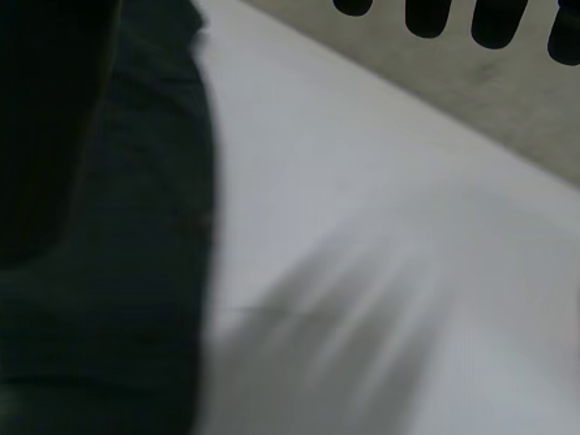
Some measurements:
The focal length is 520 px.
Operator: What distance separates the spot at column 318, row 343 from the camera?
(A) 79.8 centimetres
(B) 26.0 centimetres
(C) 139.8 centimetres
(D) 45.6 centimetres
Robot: B
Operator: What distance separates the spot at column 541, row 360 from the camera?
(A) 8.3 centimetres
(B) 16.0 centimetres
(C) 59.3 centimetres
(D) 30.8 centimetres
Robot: D
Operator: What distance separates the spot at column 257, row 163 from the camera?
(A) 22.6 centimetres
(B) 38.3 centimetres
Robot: B
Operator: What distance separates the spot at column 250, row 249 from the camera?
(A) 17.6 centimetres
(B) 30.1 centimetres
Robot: B
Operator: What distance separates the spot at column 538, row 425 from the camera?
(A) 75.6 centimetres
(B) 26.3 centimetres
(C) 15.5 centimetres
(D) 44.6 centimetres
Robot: B
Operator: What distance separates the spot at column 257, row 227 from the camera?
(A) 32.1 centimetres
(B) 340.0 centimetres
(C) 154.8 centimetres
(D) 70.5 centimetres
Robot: A
